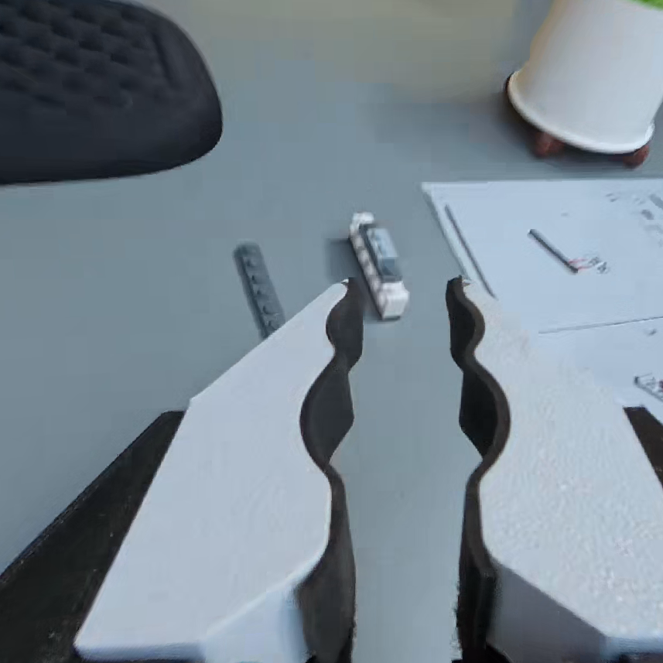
Prompt: Depth estimate for the point at x=463, y=492, please.
Response: 20.1cm

Prompt: Does the thin dark studded strip at x=258, y=287 fall at a range of less than 50cm from the camera? Reply YES or NO.
Response: YES

Prompt: Between the point at x=564, y=17 and the point at x=234, y=309, which is nearer the lens?
Response: the point at x=234, y=309

Prompt: how far the point at x=279, y=408 from the thin dark studded strip at x=258, y=287
Response: 15.2cm

Prompt: How far into the scene is the point at x=279, y=408, counting from the camera?
Response: 9.7cm

Prompt: the camera and the point at x=30, y=532 less than 10cm apart? Reply YES or NO.
Response: NO

